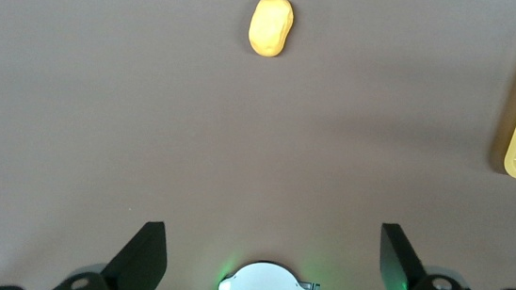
(1) Under 55 cm from my fingertips to the potato?
Options: No | Yes
Solution: Yes
